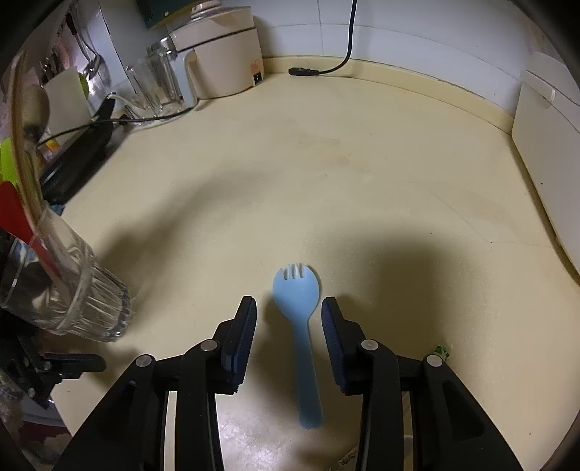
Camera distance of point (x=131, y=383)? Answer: Approximately 2.0 in.
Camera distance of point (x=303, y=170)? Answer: Approximately 8.1 in.
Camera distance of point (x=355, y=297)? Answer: Approximately 5.3 in.
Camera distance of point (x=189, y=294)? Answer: Approximately 6.0 in.
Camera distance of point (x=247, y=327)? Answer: Approximately 3.6 in.
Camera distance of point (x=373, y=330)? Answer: Approximately 4.8 in.
